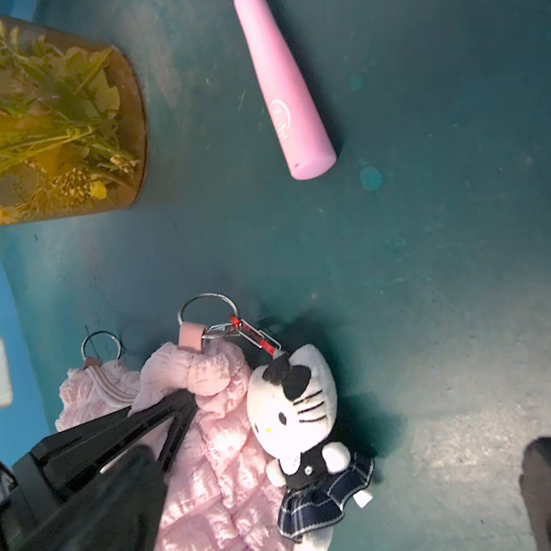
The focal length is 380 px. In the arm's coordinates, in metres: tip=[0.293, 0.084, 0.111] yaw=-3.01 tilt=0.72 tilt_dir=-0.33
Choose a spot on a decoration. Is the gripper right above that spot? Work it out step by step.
Decoration: pixel (294, 402)
Where the gripper would land: (474, 337)
Gap right in the picture: about -0.082 m
Gap up in the picture: about -0.045 m
Picture right, in the arm's axes = (cos(yaw), sin(yaw)) = (cos(-3.01), sin(-3.01)) = (-0.991, -0.131)
Picture up, in the arm's axes = (-sin(yaw), cos(yaw)) = (0.131, -0.991)
Move = gap right * picture right + gap up * picture up = -0.082 * (-0.991, -0.131) + (-0.045) * (0.131, -0.991) = (0.075, 0.055) m
Target = tip + move = (0.293, 0.084) + (0.075, 0.055) = (0.368, 0.139) m
Length of the move = sqrt(0.075^2 + 0.055^2) = 0.093 m
Lined up (within 0.02 m)? 0.093 >= 0.02, so no
